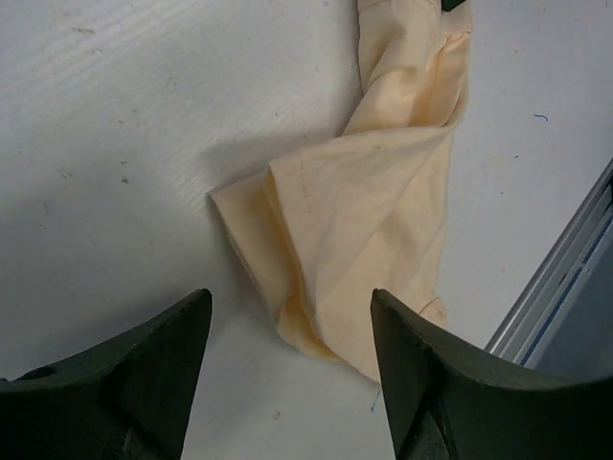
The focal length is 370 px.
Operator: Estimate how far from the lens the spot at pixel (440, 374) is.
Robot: The spot at pixel (440, 374) sits about 74 millimeters away.
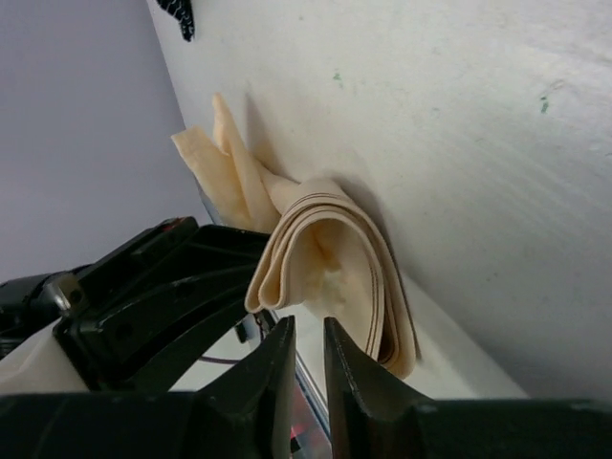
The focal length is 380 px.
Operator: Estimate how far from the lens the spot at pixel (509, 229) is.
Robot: The spot at pixel (509, 229) sits about 99 millimeters away.
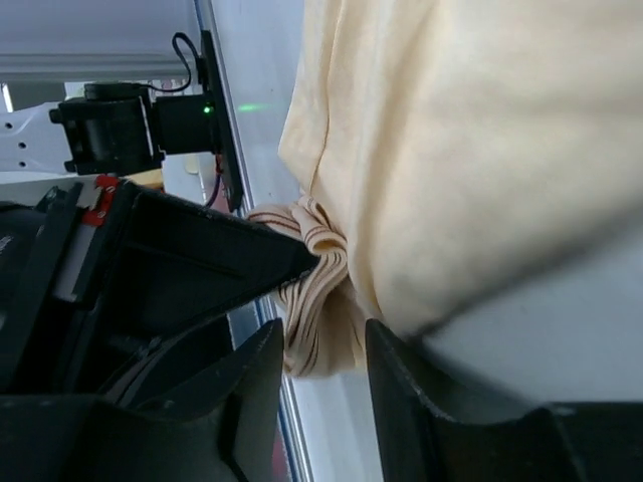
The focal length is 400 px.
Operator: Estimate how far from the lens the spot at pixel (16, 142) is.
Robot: The spot at pixel (16, 142) sits about 350 millimeters away.
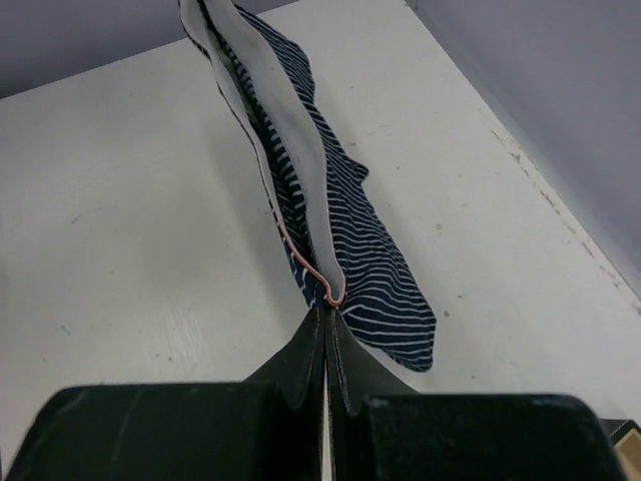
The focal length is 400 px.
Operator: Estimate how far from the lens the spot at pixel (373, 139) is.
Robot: The spot at pixel (373, 139) sits about 543 millimeters away.
